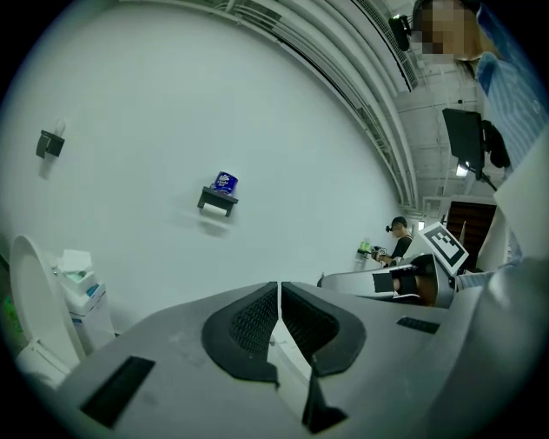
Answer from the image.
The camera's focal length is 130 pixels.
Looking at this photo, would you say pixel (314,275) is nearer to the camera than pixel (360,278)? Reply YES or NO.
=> NO
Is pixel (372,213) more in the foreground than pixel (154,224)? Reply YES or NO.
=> NO
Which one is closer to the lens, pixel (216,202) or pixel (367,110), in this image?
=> pixel (216,202)
